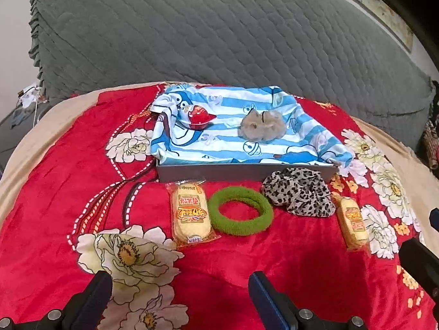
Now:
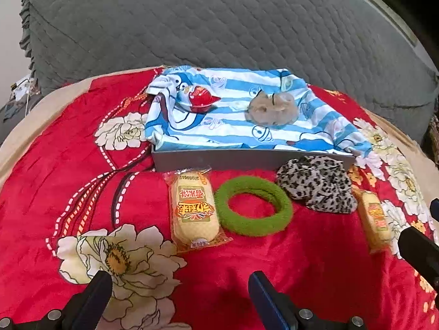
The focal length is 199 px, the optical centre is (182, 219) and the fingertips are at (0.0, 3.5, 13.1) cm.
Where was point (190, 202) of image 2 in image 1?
[188, 207]
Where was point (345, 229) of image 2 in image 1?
[322, 231]
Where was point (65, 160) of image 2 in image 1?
[80, 169]
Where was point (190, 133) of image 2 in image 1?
[189, 148]
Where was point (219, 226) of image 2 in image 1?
[211, 226]
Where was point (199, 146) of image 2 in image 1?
[196, 161]
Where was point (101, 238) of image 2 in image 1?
[115, 235]
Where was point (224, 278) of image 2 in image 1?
[214, 267]
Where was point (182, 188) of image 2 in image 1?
[181, 196]
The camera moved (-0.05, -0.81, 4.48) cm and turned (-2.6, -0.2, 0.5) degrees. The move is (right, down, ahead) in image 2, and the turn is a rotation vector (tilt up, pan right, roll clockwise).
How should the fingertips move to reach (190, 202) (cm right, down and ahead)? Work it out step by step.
Match in image 1: (188, 207)
Lens distortion: small
Without the rotation = (188, 207) rotated by (2.6, 0.2, -0.5) degrees = (189, 198)
Parallax in y = 198 - 202 = -4 px, too small to triangulate
Estimated depth: about 18.3 cm
Right of the camera = (x - centre x) * depth / focal length = (190 - 182) * 18.3 / 199 = 0.7 cm
Down from the camera = (y - centre y) * depth / focal length = (202 - 219) * 18.3 / 199 = -1.6 cm
Offset = (right, down, depth) - fingertips = (0.7, -1.6, 18.3) - (0.0, 3.5, 13.1) = (0.7, -5.1, 5.2) cm
Between the fingers? no
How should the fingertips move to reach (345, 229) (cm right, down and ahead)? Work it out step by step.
Match in image 1: (322, 231)
Lens distortion: too large to triangulate
Estimated depth: about 17.7 cm
Right of the camera: about 19.4 cm
Down from the camera: about 1.2 cm
Offset = (right, down, depth) - fingertips = (19.4, 1.2, 17.7) - (0.0, 3.5, 13.1) = (19.4, -2.3, 4.6) cm
Between the fingers? no
